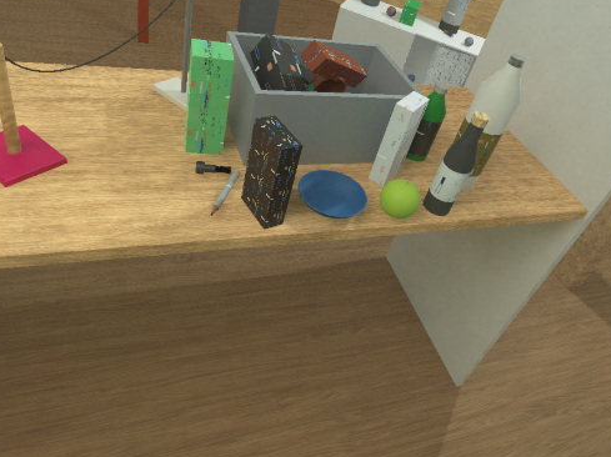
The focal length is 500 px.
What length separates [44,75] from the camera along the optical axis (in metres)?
1.101

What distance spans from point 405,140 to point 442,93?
158 millimetres

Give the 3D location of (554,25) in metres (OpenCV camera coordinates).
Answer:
(0.640, -0.521, 1.221)

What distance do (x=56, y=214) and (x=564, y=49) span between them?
3.929 feet

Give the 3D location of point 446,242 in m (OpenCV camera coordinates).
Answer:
(0.493, 0.050, 1.717)

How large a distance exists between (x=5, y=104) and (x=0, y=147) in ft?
0.347

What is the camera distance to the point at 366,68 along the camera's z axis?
4.044 feet

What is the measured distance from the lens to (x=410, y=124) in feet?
3.199

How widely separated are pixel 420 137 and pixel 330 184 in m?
0.268

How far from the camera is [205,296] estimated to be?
1.785 metres

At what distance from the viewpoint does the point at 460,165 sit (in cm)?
94.7

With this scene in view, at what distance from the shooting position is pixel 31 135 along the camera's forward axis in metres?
0.929

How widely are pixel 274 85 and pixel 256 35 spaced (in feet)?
0.563

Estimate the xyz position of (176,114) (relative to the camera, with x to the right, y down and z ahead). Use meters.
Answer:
(-0.283, -0.253, 1.102)

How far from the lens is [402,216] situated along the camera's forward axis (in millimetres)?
971

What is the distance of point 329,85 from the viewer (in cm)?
109.7

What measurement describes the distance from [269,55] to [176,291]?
1018mm

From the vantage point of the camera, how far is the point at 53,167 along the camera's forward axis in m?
0.896
